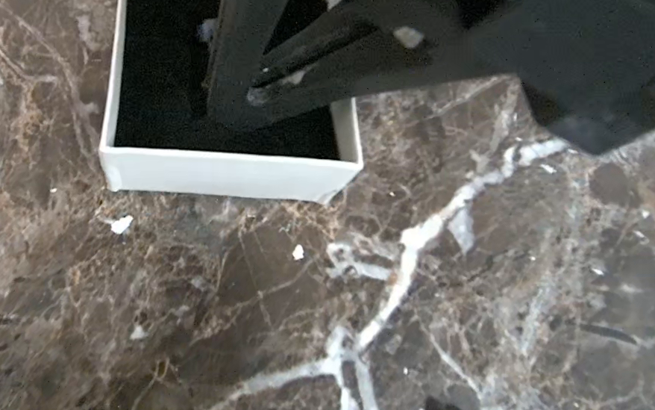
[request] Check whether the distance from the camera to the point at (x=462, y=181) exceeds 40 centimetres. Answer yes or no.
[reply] No.
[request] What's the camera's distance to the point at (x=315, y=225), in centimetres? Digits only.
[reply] 17.0
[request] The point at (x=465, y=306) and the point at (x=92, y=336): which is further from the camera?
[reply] point at (x=465, y=306)
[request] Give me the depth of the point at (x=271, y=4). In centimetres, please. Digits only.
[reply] 10.2
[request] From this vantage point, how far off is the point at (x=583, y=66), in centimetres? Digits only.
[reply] 8.5
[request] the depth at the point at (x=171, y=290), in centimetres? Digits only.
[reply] 14.9
